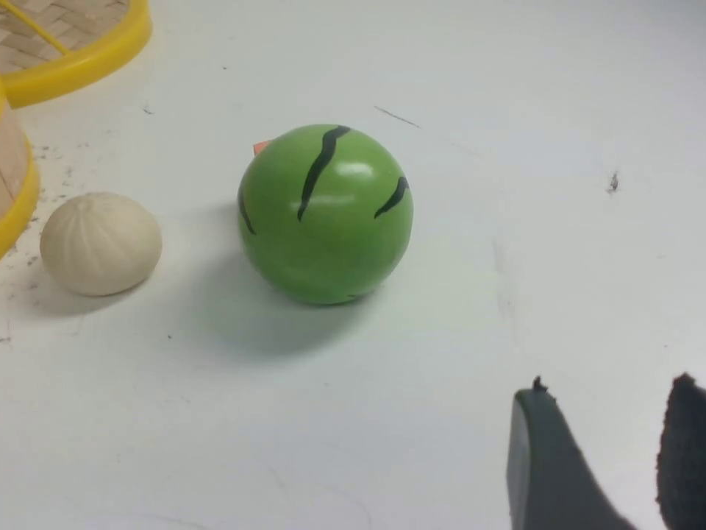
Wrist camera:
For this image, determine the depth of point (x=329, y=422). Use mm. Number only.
247

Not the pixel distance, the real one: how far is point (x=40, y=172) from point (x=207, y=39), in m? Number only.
0.178

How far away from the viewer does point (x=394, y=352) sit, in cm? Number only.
26.9

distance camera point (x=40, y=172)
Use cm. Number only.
38.2

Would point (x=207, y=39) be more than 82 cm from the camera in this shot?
no

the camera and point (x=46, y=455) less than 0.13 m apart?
no

